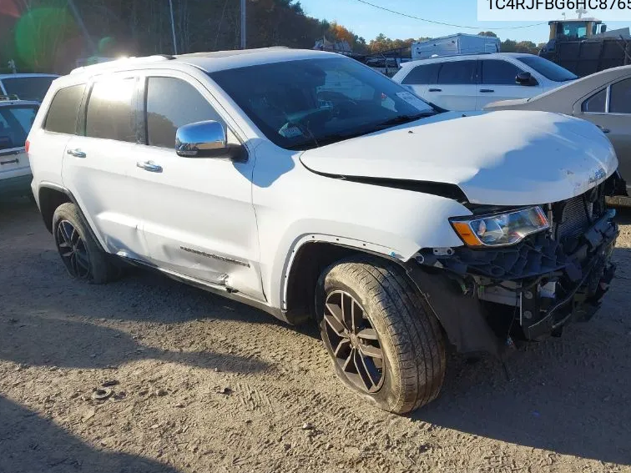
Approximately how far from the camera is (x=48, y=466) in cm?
307

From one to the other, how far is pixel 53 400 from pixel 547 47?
1913 cm

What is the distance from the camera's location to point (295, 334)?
4268mm

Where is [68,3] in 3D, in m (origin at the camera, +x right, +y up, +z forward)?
(-14.01, 13.23, 35.98)

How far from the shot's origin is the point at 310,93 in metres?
4.03

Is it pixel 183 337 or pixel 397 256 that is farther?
pixel 183 337

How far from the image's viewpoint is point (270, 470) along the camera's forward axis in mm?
2917

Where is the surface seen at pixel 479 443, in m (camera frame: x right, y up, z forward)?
(0.79, -0.99, 3.00)

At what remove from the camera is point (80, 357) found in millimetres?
4203

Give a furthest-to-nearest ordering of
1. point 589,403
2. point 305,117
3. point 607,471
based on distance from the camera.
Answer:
point 305,117 → point 589,403 → point 607,471

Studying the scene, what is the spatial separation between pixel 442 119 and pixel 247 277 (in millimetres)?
1571

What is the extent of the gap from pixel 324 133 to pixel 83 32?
38.0m

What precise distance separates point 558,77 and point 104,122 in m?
8.16

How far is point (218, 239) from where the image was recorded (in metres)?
3.90

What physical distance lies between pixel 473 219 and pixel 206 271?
1.96 m

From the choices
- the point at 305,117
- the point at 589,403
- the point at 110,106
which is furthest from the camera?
the point at 110,106

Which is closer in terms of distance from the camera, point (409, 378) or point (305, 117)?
point (409, 378)

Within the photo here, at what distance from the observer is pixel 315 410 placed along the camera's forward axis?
11.0 ft

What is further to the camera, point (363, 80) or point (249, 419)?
point (363, 80)

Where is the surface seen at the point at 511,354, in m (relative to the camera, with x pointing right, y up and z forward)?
(1.15, -0.70, 3.69)

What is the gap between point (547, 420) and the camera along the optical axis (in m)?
3.11

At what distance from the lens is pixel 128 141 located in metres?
4.54

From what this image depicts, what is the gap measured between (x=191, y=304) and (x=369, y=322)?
214 cm
